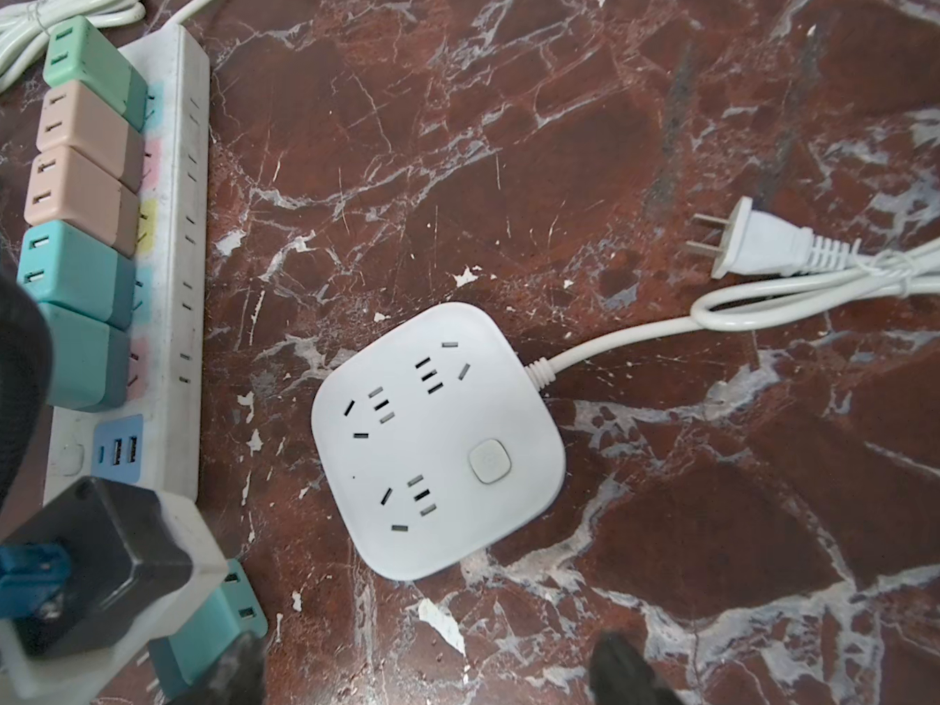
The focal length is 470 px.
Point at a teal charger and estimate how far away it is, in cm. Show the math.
Pixel: (74, 273)
Endpoints: (67, 308), (91, 236)
Size in the image = sqrt((91 - 67)^2 + (308 - 236)^2) = 76 px
True size ≈ 4.0 cm
Depth = focal length * true size / size in the image = 470 * 4.0 / 76 = 24.7 cm
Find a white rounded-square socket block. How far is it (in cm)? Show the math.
Pixel: (436, 392)
Endpoints: (376, 340), (488, 545)
Size in the image = sqrt((488 - 376)^2 + (545 - 340)^2) = 234 px
True size ≈ 9.8 cm
Depth = focal length * true size / size in the image = 470 * 9.8 / 234 = 19.7 cm
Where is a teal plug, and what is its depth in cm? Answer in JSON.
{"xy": [84, 58], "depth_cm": 26.4}
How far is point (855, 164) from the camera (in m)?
0.208
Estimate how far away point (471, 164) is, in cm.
26.3
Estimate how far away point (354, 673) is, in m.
0.219
